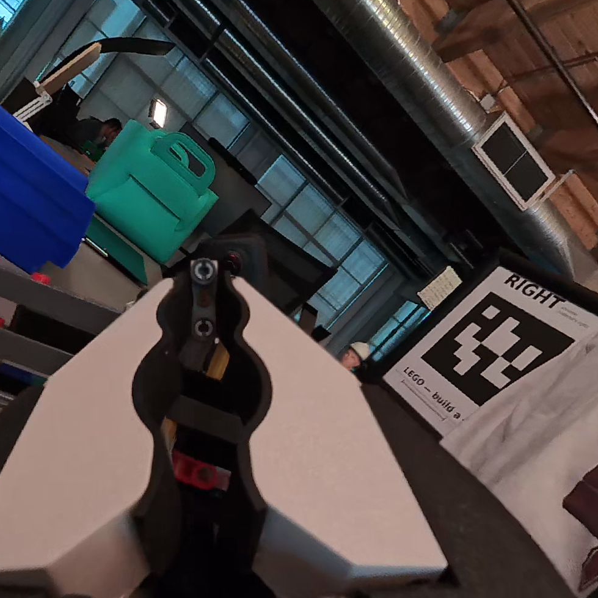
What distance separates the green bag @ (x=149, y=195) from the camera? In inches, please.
53.1 inches
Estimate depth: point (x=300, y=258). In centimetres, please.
148.0 centimetres
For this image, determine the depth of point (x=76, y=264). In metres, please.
0.661 metres
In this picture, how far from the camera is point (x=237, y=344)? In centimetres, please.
10.7 centimetres
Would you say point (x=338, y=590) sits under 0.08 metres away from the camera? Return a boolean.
true
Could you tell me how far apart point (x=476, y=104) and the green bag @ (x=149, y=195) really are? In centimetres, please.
335.9 centimetres
